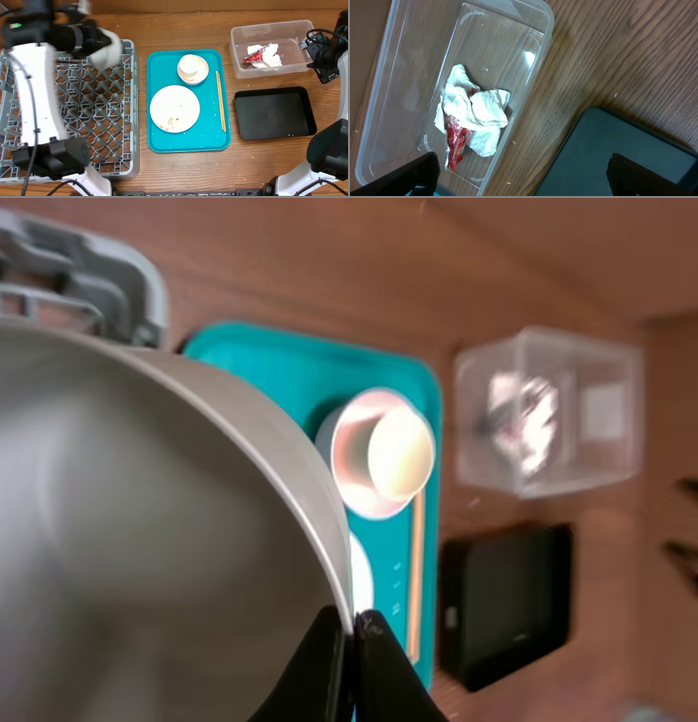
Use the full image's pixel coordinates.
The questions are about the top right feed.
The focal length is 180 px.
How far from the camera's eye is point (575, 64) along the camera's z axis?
0.253 meters

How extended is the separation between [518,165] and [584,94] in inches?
6.24

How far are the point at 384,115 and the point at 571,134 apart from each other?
0.898 feet

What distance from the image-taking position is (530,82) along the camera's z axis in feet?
0.893

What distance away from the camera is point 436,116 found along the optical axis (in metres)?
0.316

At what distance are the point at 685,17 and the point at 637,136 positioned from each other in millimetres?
157

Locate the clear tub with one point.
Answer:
[541, 24]

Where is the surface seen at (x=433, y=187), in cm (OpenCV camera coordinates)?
(-4.6, 4.7, 9.2)

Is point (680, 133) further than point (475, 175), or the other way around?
point (475, 175)

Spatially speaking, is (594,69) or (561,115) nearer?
(594,69)

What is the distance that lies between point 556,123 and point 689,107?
0.558ft

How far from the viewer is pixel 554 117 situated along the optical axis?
0.887 ft

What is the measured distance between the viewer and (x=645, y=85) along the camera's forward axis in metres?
0.232

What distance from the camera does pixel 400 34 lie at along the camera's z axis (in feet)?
0.727

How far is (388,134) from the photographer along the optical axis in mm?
275

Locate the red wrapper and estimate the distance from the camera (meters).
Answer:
[456,142], 0.281 meters

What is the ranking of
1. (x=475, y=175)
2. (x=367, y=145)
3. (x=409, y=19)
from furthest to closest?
1. (x=475, y=175)
2. (x=367, y=145)
3. (x=409, y=19)

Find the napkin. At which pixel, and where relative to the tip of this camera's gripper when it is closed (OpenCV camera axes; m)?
(480, 118), offset (-0.062, -0.004, 0.168)

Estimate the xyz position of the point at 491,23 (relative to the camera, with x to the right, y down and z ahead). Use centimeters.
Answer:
(-4.8, -11.5, 27.6)

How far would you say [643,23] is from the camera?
0.735 feet
